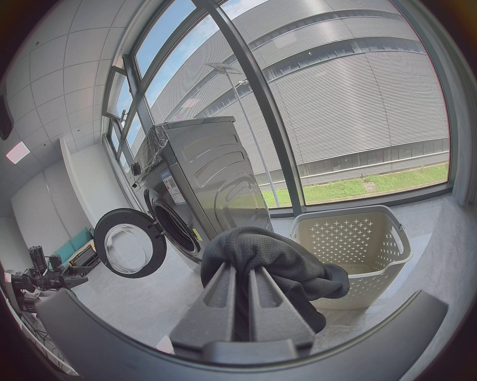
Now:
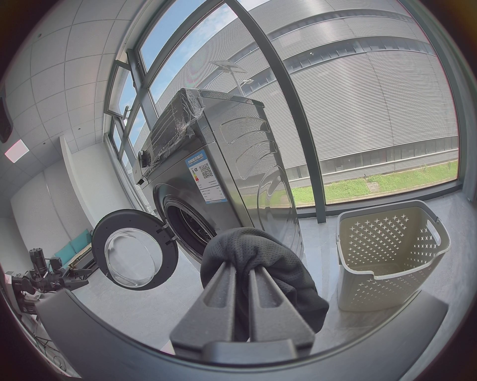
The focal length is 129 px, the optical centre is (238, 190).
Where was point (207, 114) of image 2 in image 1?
[171, 143]
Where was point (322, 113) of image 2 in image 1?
[298, 119]
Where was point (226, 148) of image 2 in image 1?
[186, 166]
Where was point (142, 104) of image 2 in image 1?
[137, 109]
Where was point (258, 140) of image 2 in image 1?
[220, 153]
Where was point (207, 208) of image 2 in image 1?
[178, 209]
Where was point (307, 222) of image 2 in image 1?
[287, 221]
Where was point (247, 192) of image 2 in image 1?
[204, 196]
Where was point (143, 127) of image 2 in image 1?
[139, 130]
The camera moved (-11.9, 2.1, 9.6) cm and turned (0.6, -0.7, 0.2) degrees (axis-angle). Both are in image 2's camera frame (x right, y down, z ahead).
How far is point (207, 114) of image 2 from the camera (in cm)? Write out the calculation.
In image 1: (171, 143)
Lens distortion: too large to triangulate
Depth: about 22.5 cm
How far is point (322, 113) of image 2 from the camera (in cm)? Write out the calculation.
In image 1: (298, 119)
Lens distortion: too large to triangulate
Depth: about 65.0 cm
